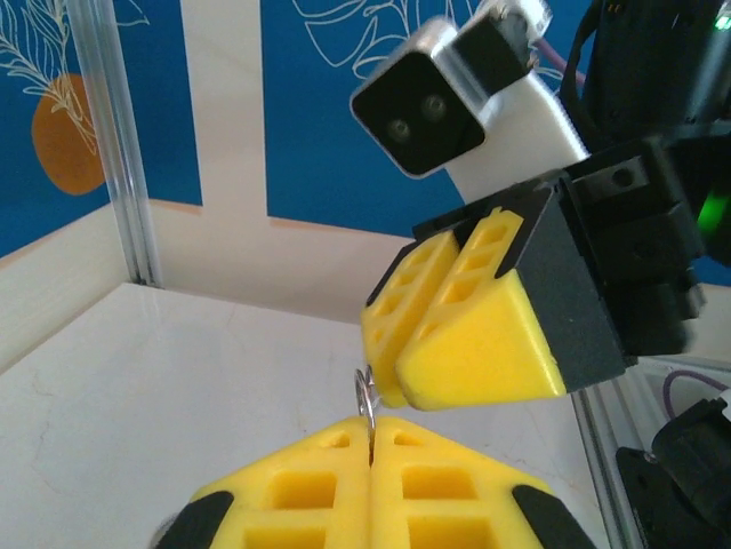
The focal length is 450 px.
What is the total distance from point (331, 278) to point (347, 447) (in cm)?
66.0

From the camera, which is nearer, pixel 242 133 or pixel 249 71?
pixel 249 71

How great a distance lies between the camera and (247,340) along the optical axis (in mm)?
638

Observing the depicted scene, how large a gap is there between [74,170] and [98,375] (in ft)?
0.964

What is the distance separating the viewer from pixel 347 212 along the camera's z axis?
26.59 inches

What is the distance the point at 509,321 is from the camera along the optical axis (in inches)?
4.31

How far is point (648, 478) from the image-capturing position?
459 millimetres

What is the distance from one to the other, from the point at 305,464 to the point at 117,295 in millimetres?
748

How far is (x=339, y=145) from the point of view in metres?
0.631

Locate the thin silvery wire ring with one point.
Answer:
(364, 395)

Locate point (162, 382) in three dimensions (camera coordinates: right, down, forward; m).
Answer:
(-0.254, 0.136, 0.558)

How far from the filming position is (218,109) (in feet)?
2.104

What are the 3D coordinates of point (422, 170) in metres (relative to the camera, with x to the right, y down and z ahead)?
(0.022, -0.040, 0.176)

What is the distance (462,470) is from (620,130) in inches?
6.92

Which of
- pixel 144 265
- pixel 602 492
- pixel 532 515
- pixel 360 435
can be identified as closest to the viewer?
pixel 532 515

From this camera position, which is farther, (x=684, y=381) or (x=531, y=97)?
(x=684, y=381)

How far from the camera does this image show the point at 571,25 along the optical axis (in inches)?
20.02

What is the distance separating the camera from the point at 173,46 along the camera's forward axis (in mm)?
612
